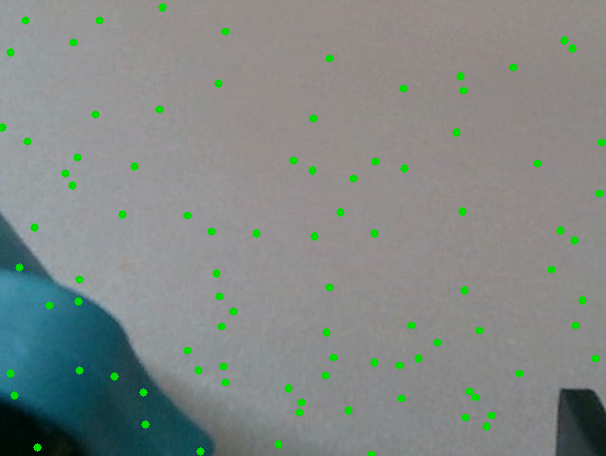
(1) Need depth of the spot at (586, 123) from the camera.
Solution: 21.4cm
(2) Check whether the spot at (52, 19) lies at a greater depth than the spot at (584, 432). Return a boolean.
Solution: True
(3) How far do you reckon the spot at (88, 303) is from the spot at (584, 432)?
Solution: 8.8cm
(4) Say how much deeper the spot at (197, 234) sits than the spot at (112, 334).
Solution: 10.3cm
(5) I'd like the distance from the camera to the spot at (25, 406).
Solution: 10.1cm
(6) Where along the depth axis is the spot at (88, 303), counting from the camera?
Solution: 11.2cm
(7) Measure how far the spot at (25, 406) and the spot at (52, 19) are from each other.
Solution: 23.8cm
